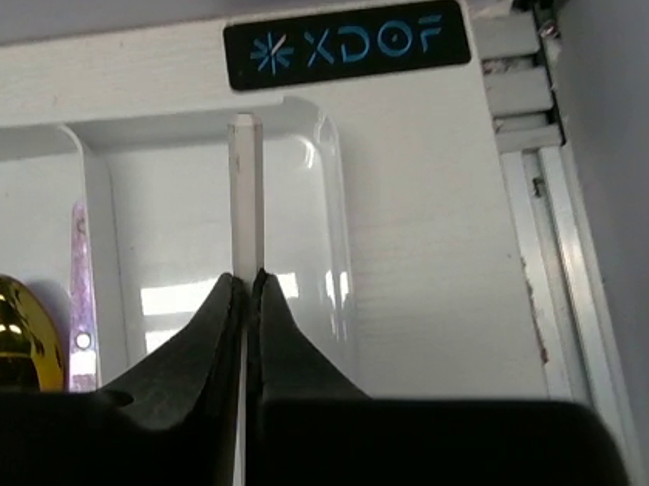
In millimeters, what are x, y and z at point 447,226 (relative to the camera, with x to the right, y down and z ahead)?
(52, -7, 265)

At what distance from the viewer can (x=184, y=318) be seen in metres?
0.248

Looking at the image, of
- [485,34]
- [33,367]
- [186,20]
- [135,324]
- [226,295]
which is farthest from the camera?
[485,34]

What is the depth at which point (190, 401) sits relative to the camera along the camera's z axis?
2.87 inches

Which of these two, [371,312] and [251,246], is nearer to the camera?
[251,246]

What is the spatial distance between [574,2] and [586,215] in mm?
105

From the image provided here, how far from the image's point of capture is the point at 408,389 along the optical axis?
25.3cm

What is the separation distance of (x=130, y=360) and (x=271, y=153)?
0.344 ft

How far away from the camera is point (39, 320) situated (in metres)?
0.222

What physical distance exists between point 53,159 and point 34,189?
1.5cm

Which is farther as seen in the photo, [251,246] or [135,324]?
[135,324]

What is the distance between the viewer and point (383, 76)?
27.3cm

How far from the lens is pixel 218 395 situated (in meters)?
0.079

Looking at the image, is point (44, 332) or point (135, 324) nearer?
point (44, 332)

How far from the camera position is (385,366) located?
253 millimetres

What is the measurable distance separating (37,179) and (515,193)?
21.4 cm

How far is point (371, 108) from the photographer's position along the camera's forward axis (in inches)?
10.63

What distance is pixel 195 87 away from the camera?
0.265 metres

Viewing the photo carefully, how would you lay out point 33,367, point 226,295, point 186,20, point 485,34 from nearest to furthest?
point 226,295, point 33,367, point 186,20, point 485,34

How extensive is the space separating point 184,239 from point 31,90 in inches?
3.90

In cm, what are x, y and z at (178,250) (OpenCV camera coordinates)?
(-6.2, 0.3, 25.2)

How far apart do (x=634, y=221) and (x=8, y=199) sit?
27.3 cm

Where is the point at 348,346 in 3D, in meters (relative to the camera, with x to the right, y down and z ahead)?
(0.009, 0.042, 0.247)
